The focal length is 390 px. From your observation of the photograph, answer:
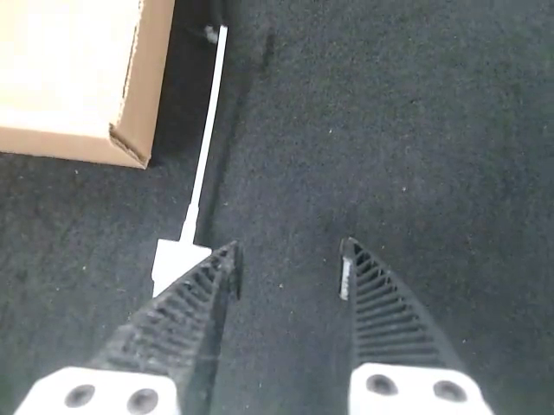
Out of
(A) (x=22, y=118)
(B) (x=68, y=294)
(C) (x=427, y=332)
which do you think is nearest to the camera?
(C) (x=427, y=332)

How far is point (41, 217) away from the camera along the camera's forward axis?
0.600ft

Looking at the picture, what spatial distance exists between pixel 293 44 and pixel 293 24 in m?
0.011

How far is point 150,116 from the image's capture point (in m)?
0.177

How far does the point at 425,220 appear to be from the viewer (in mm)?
192

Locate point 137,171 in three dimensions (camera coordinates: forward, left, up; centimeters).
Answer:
(18.8, 6.4, 1.5)

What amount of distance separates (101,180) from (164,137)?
0.036 m

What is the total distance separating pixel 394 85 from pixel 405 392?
16.2 cm

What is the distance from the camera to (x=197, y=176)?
18.9 centimetres

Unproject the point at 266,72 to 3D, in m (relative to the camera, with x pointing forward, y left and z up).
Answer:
(0.198, 0.003, 0.066)

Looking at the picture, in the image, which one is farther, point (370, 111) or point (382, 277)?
point (370, 111)

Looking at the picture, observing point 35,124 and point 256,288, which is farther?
point 256,288

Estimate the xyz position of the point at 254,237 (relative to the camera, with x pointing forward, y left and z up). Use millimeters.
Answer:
(187, 8, -16)

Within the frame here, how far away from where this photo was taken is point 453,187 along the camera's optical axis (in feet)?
0.638

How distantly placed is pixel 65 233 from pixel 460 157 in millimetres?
193

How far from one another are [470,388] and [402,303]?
1.08 inches

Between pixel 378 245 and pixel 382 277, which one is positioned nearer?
pixel 382 277

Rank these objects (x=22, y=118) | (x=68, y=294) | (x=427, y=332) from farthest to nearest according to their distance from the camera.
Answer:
(x=68, y=294), (x=22, y=118), (x=427, y=332)

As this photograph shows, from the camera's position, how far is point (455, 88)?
201mm

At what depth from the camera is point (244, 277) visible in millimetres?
184

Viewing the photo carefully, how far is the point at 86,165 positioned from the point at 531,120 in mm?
222

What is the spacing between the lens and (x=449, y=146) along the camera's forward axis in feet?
0.647

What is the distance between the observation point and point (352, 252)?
0.123 meters
